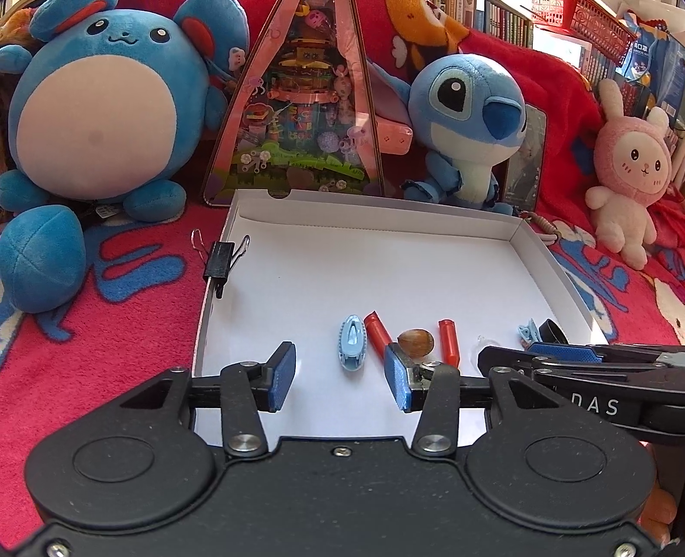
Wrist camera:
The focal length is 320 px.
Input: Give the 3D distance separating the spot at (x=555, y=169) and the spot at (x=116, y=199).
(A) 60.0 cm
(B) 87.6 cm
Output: A
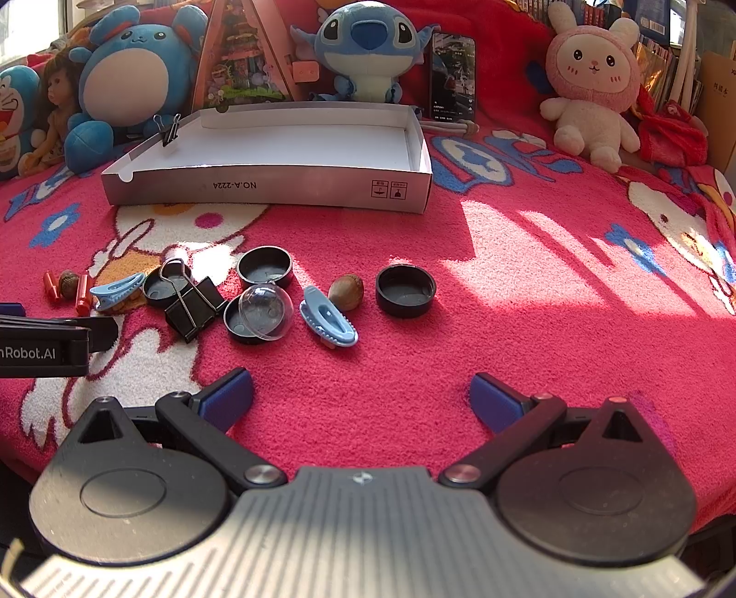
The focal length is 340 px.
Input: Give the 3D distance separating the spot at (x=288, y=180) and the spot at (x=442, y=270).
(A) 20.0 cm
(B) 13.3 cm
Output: B
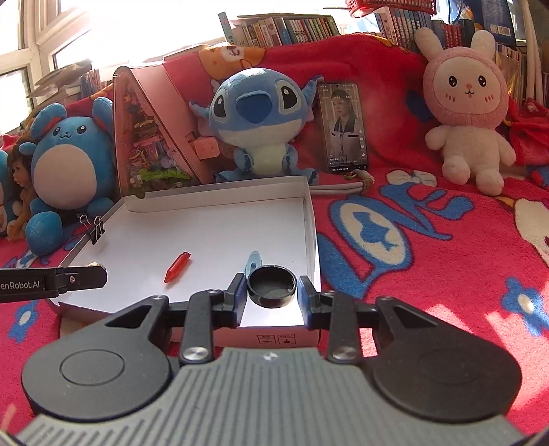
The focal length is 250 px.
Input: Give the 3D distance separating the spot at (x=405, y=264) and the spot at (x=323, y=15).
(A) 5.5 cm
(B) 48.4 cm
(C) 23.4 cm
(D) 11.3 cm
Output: B
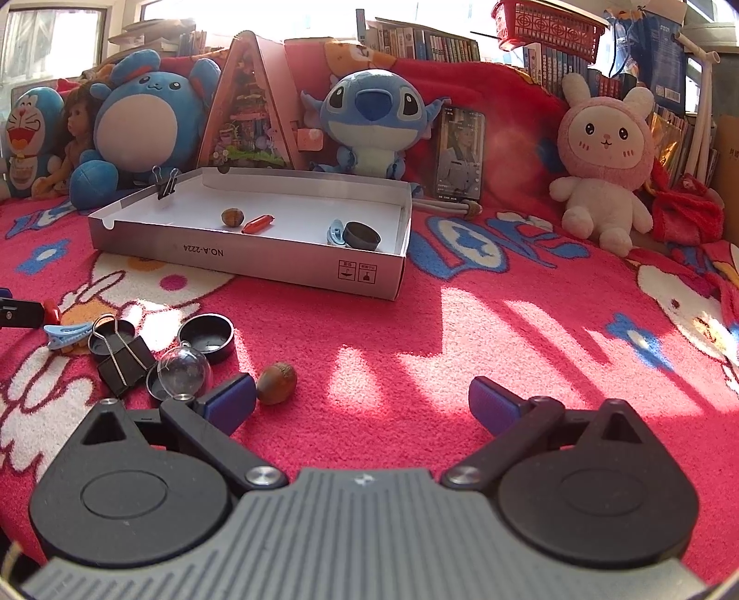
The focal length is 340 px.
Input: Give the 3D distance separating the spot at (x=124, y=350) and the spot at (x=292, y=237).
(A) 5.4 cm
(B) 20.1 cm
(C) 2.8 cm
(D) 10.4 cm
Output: B
